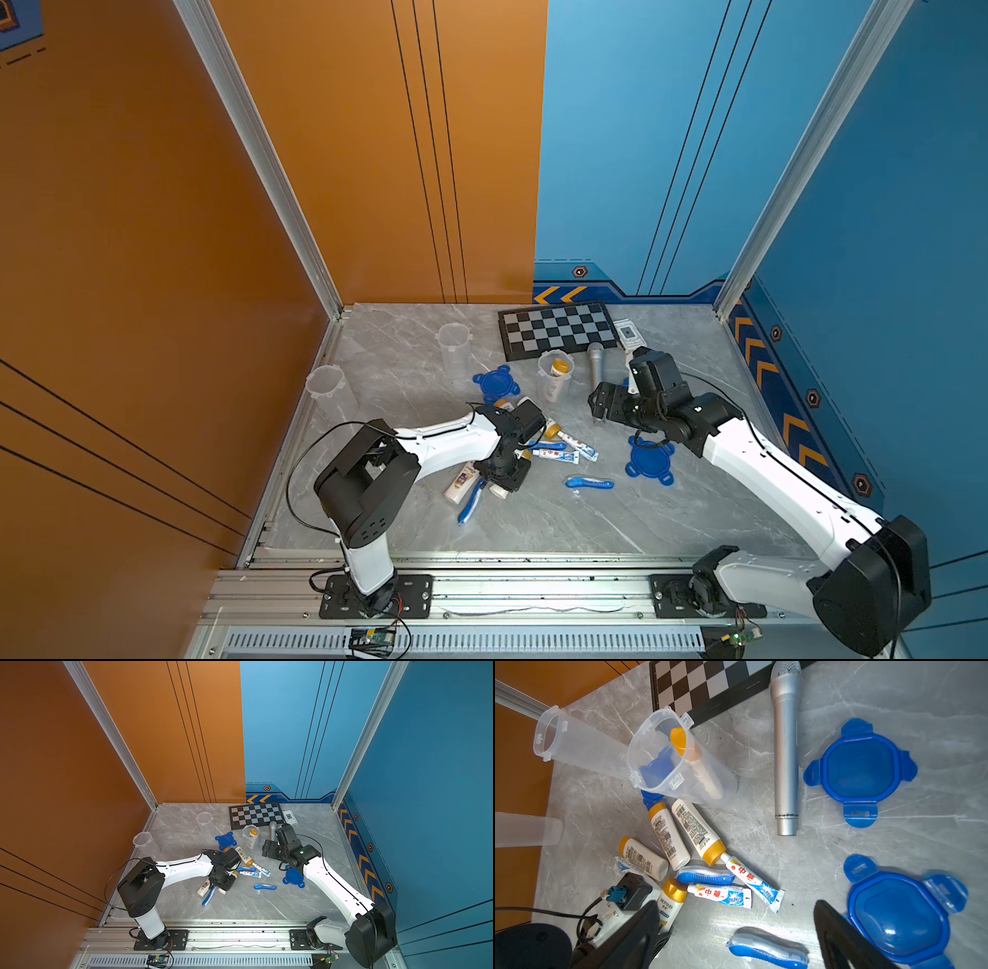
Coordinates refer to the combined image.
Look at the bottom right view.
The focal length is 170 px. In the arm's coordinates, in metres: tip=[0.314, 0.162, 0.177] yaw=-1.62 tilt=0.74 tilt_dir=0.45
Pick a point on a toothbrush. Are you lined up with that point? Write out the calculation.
Toothbrush: at (706, 875)
Spot straight below the gripper: (782, 869)
Error right in the picture ≈ -0.116 m
Error up in the picture ≈ -0.014 m
Picture right, in the arm's axes = (cos(yaw), sin(yaw)) = (cos(-1.62), sin(-1.62)) = (-0.049, -0.999)
Picture up, in the arm's axes = (-sin(yaw), cos(yaw)) = (0.999, -0.049)
Move = error right * picture right + error up * picture up = -0.116 * (-0.049, -0.999) + (-0.014) * (0.999, -0.049) = (-0.008, 0.117) m
Goal = tip + move = (0.314, 0.162) + (-0.008, 0.117) = (0.306, 0.279) m
Distance to move = sqrt((-0.008)^2 + 0.117^2) = 0.117 m
Lined up (within 0.02 m)? 0.117 >= 0.02, so no
